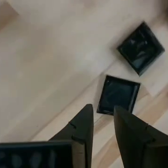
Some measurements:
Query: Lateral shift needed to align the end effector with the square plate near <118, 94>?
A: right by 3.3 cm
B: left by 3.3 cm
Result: A
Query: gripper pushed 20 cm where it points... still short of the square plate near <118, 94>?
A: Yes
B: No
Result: B
